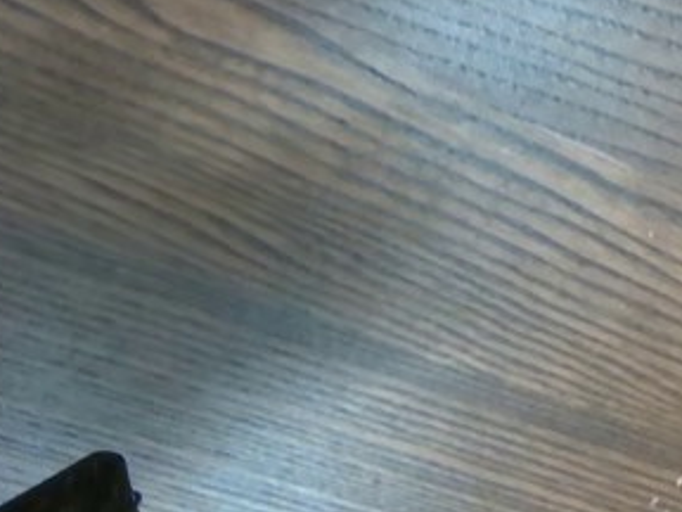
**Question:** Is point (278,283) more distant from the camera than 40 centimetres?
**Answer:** no

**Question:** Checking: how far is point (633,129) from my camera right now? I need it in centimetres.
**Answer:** 20.3 centimetres

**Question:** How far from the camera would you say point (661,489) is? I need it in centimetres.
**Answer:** 23.9 centimetres

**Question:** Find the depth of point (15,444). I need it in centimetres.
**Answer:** 22.3 centimetres

